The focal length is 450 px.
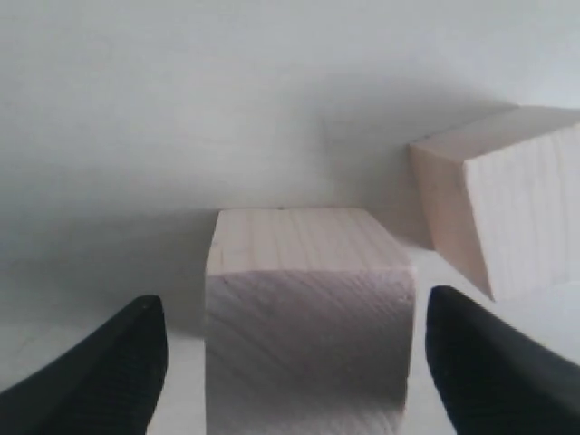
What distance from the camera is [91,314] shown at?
15.0 centimetres

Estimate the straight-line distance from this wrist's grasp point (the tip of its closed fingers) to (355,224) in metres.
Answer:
0.034

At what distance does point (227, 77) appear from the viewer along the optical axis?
0.447 ft

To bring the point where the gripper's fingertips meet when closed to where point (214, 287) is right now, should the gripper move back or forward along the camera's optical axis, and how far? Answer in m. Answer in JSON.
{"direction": "back", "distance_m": 0.022}

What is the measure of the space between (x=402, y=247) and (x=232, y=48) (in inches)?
3.39

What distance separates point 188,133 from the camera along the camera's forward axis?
13.9cm

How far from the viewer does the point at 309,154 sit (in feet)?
0.472

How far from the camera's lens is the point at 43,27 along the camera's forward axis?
129 millimetres

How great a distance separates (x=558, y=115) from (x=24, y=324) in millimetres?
174

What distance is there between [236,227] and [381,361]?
0.053m

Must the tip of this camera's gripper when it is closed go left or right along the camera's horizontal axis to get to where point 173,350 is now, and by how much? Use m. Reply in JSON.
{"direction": "left", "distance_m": 0.024}

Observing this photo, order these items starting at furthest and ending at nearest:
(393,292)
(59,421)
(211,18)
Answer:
(211,18)
(393,292)
(59,421)

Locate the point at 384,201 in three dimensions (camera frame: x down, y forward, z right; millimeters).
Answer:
(0, 150, 32)

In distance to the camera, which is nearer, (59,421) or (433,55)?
(59,421)

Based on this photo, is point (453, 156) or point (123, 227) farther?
point (123, 227)

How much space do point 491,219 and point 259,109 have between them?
7.3 cm

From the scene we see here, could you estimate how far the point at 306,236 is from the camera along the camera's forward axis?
4.73 inches

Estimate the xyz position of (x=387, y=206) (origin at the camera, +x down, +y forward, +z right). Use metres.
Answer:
(0.002, 0.150, 0.033)

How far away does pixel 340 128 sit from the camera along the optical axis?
14.3cm

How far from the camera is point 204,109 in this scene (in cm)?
13.8

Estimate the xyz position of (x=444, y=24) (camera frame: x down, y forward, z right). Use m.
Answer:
(-0.054, 0.138, 0.048)

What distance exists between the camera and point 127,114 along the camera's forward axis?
13.6 cm

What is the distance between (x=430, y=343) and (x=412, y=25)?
9.6 centimetres

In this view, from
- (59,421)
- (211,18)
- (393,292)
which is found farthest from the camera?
(211,18)

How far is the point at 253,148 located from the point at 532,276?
0.086m

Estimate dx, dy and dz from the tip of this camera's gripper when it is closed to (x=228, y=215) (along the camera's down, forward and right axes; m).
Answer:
(-0.029, 0.020, -0.020)

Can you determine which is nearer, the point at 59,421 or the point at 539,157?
the point at 59,421
